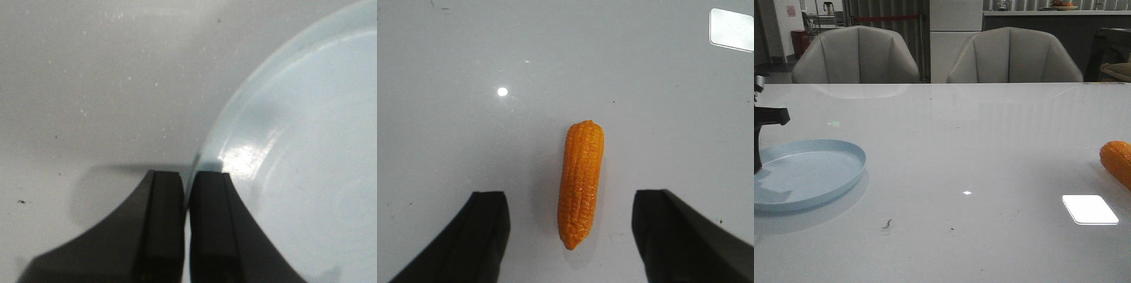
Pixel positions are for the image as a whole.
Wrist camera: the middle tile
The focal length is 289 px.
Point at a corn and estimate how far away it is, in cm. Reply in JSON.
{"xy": [582, 183], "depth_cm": 29.6}
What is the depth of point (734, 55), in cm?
43.0
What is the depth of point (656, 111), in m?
0.384
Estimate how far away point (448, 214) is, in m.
0.315
